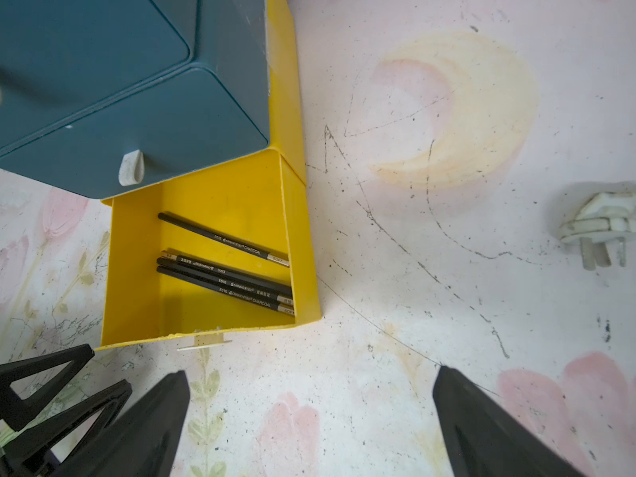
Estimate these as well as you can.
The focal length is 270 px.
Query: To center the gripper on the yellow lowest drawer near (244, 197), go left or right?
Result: left
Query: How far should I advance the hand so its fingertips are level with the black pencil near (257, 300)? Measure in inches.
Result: 5.3
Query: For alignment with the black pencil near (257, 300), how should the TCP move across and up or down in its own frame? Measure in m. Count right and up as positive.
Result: [-0.049, -0.075]
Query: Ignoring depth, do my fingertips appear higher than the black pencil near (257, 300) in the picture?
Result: no
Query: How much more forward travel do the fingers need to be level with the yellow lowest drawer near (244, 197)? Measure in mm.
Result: 205
